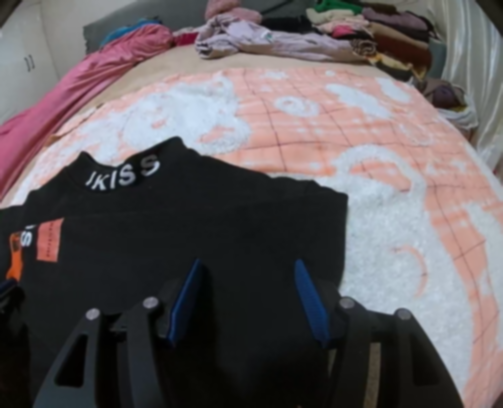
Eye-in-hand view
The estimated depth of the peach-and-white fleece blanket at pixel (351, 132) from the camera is 20.9 cm.
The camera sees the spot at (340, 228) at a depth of 12.5 cm.
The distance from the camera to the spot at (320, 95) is 28.2 cm.
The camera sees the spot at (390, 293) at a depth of 9.9 cm.
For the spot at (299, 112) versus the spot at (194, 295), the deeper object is the spot at (299, 112).
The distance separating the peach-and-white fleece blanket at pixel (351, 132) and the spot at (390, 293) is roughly 18.1 cm.
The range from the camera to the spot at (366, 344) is 4.7 cm.
